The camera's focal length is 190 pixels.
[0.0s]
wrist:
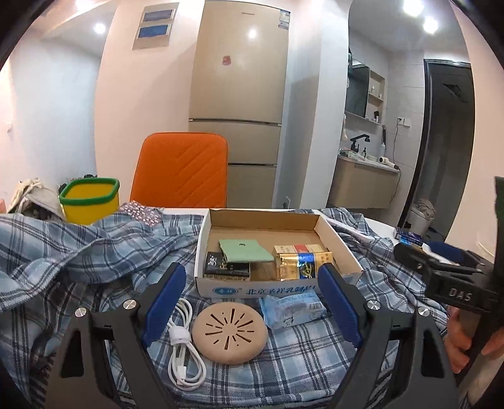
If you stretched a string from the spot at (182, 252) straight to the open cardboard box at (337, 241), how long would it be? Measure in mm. 279 millimeters
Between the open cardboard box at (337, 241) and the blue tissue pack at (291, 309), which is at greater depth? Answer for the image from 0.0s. the open cardboard box
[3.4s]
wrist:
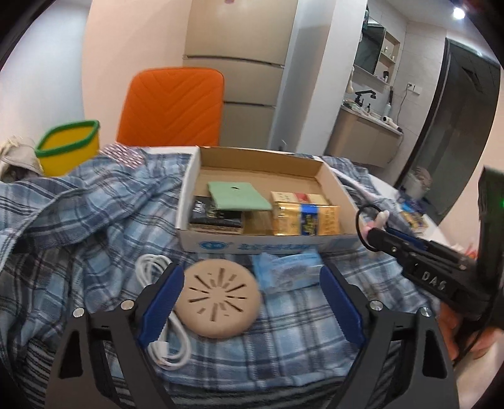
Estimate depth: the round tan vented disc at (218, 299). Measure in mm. 162 millimeters
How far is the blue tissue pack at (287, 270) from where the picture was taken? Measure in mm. 182 millimeters
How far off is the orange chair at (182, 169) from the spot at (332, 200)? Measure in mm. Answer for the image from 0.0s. 1280 millimeters
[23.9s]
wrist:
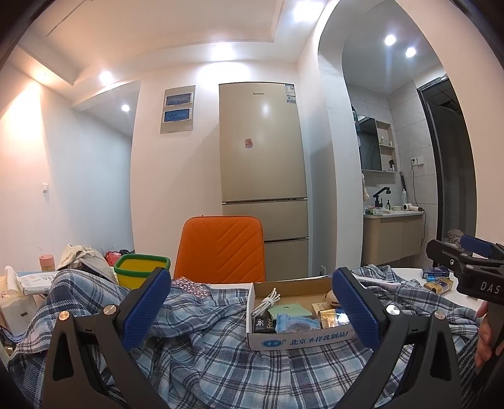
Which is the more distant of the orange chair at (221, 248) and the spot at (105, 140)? the spot at (105, 140)
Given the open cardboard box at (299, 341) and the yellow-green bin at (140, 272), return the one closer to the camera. the open cardboard box
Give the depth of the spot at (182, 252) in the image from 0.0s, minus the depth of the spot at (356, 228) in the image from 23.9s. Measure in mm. -976 millimeters
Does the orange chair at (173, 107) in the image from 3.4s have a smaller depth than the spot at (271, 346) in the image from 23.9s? no
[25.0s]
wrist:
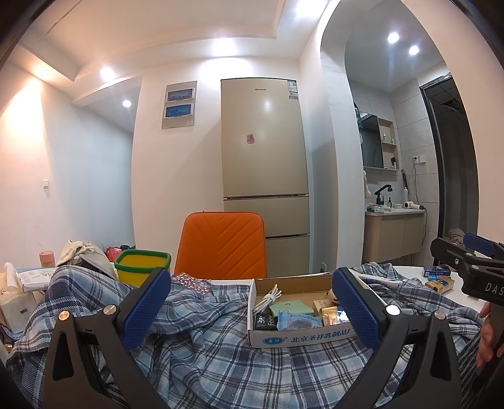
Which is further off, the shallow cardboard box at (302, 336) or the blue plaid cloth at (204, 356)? the shallow cardboard box
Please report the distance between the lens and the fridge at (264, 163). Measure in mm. 1135 millimeters
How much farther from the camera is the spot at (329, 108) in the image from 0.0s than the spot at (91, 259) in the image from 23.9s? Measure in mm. 761 millimeters
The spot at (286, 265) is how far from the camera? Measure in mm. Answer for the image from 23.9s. 1184 millimeters
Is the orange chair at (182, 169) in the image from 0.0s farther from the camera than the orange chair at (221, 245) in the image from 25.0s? no
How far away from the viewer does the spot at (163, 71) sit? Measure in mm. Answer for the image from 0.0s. 1106 millimeters
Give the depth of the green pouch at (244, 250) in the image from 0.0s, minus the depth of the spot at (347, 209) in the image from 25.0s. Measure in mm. -977 millimeters
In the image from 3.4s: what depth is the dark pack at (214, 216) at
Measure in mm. 226 millimeters
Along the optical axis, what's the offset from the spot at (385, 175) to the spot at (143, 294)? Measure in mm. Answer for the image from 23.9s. -1662 millimeters
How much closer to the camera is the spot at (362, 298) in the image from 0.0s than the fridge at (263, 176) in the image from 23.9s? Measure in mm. 1074 millimeters
